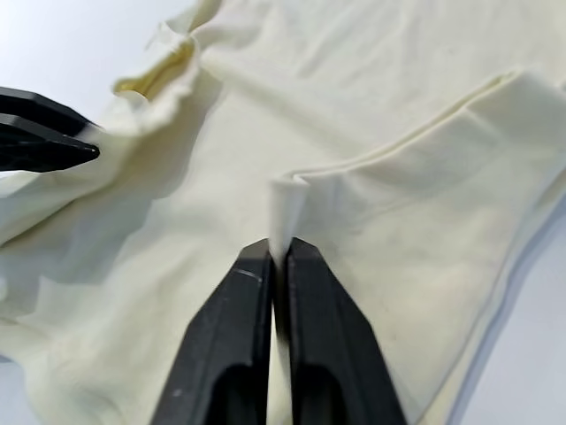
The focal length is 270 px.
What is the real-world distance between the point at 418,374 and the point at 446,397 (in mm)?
10

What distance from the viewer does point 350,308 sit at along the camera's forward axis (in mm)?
64

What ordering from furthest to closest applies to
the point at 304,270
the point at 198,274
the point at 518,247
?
the point at 198,274 > the point at 518,247 > the point at 304,270

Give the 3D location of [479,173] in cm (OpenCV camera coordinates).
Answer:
(8.1, -2.2, 11.1)

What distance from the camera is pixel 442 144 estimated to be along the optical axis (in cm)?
11.4

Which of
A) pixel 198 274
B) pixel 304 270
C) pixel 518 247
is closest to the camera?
pixel 304 270

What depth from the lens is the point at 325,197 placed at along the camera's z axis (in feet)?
0.376

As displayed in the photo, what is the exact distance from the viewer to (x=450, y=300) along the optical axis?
9.8 cm

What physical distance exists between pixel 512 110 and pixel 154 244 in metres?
0.184

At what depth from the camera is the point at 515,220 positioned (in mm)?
104

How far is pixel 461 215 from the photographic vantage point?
10.8cm

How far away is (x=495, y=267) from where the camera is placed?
9.9cm

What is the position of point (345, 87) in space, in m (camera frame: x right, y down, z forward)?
(0.037, -0.081, 0.156)

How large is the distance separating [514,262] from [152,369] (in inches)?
5.99

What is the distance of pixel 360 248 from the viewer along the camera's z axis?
10.8 centimetres

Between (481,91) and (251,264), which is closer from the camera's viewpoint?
(251,264)

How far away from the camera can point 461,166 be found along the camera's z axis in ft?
0.368

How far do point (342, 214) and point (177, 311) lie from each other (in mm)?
89

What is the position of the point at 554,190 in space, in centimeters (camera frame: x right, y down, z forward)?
(10.7, -1.4, 10.4)

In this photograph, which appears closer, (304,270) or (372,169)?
(304,270)

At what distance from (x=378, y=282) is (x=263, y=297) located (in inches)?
2.23

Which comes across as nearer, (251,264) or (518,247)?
(251,264)
